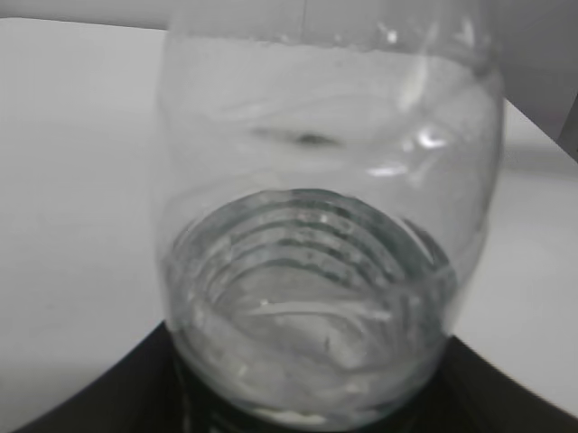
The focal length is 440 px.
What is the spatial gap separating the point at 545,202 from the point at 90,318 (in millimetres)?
250

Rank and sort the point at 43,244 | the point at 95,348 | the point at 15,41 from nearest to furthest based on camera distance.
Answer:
the point at 95,348, the point at 43,244, the point at 15,41

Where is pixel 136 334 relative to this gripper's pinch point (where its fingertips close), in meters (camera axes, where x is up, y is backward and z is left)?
(-0.011, -0.038, 0.056)

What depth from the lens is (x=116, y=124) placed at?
313 mm

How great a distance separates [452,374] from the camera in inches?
3.20

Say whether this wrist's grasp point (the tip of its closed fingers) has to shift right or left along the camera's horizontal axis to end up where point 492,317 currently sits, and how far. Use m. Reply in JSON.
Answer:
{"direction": "right", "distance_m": 0.080}

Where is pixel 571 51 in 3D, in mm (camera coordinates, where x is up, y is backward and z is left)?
(173, -515, -325)

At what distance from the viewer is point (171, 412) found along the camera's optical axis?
0.090m

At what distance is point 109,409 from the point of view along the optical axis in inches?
2.82

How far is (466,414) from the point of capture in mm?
72

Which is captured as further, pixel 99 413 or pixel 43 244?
pixel 43 244

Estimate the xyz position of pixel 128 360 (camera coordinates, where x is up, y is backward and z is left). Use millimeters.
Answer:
(-31, -87, 31)

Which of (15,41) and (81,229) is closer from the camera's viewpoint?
(81,229)

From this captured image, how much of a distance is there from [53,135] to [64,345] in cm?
18.6

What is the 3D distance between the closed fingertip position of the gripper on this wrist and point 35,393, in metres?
0.085

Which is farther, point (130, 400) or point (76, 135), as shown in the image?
point (76, 135)

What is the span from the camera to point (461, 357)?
0.087 m

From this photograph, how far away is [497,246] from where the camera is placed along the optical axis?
224 mm

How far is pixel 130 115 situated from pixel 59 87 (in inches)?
3.36

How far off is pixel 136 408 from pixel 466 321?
0.145 metres

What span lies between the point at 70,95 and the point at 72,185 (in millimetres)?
144

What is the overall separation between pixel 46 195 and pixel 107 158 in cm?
5.0

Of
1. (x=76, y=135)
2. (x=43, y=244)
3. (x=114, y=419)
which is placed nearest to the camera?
(x=114, y=419)

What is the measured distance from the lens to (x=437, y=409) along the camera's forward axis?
0.086 metres

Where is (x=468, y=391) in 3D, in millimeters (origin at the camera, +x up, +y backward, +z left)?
(-32, -76, -30)

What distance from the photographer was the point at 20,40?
468mm

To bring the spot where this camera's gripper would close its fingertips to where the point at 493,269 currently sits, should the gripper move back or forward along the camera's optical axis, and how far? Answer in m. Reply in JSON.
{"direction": "forward", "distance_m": 0.089}
